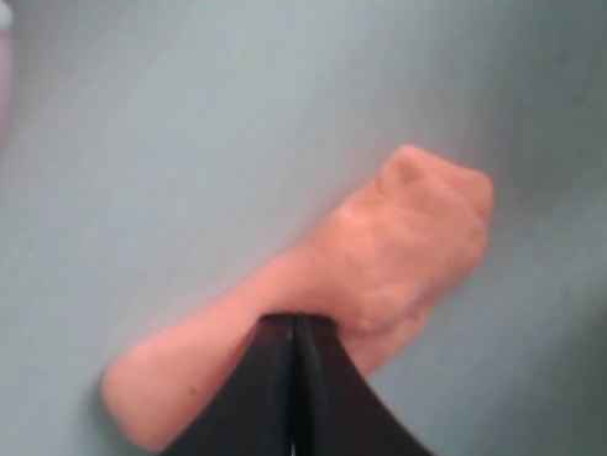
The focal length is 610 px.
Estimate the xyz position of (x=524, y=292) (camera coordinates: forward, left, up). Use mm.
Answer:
(130, -46, -13)

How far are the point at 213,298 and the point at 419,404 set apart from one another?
0.051 m

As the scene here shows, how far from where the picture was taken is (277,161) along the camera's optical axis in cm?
11.5

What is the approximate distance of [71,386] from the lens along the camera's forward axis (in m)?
0.123

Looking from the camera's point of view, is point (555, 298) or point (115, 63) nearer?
point (115, 63)

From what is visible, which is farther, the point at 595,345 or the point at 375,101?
the point at 595,345

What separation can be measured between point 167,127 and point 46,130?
21 millimetres

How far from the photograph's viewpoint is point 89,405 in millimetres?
125

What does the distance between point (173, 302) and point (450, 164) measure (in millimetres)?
60

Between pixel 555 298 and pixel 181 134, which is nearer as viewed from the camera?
pixel 181 134

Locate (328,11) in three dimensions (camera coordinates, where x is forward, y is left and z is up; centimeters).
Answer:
(10.8, -0.4, 3.9)

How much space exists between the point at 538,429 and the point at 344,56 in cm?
9.4

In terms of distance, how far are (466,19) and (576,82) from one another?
0.084 ft

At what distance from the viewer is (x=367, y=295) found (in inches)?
4.45

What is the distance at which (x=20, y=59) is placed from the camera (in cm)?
10.4

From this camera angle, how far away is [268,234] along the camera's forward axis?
119 millimetres

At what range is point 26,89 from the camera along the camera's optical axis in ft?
0.346

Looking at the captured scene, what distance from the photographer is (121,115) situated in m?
0.109

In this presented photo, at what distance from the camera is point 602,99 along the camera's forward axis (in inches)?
4.72

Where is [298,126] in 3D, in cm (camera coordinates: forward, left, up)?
(11.4, 0.1, 1.9)
